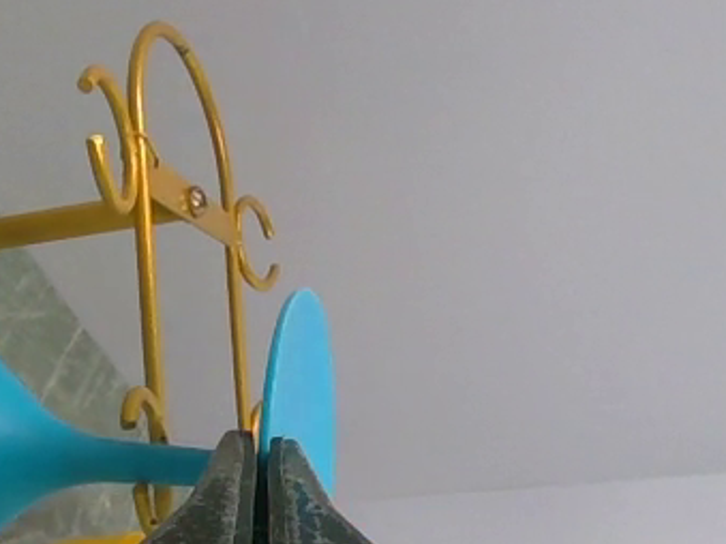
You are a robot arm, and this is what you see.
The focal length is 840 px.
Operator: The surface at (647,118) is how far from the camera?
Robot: 63.2 centimetres.
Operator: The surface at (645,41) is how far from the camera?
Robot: 58.6 centimetres.
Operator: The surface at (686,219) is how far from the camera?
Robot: 70.1 centimetres.
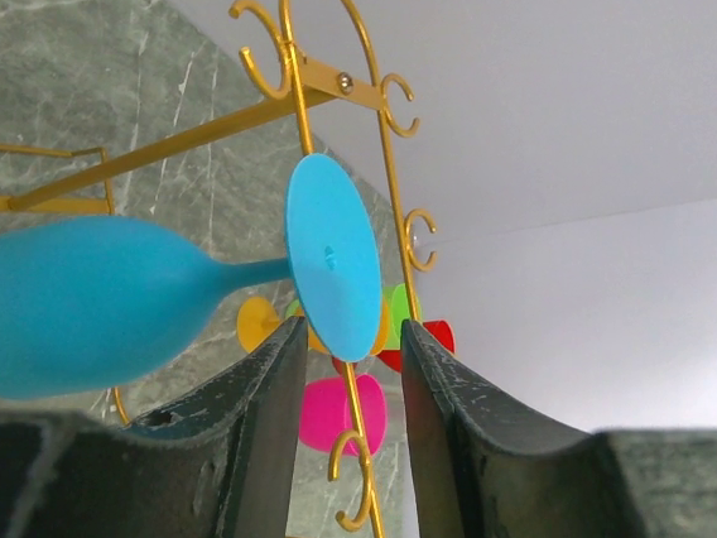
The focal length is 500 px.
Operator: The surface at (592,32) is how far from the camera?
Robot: 54.5 centimetres.
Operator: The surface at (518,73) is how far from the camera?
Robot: 61.9 centimetres.
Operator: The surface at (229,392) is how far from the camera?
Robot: 9.2 centimetres.
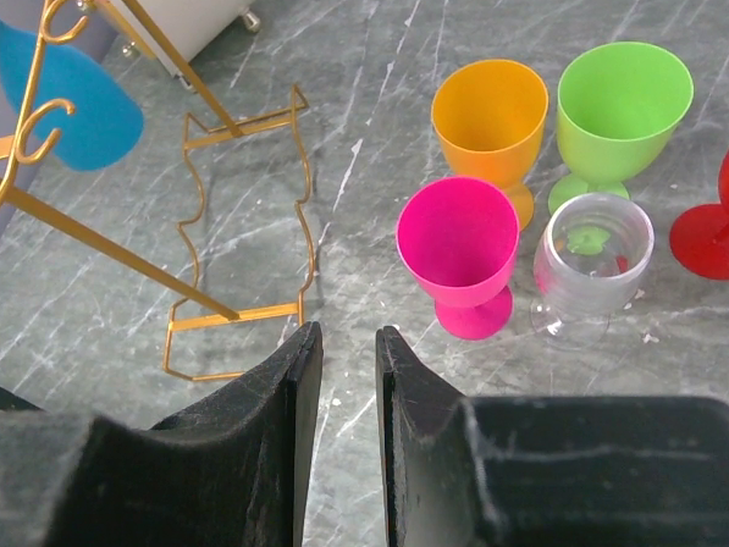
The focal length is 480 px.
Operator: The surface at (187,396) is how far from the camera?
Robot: 52.6 centimetres.
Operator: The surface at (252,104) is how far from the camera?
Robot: 65.0 centimetres.
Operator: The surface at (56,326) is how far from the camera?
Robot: 61.5 centimetres.
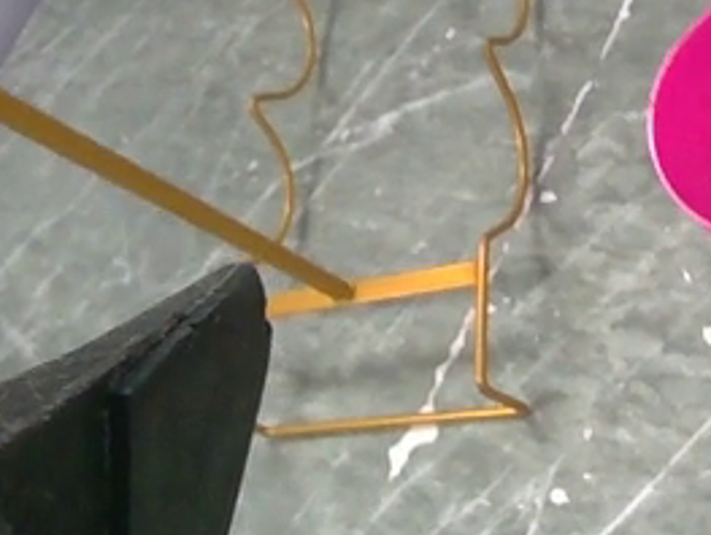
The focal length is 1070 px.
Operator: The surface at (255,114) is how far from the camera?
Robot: 65.9 centimetres.
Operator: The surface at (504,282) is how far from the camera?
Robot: 51.0 centimetres.
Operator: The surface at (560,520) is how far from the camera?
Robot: 45.4 centimetres.
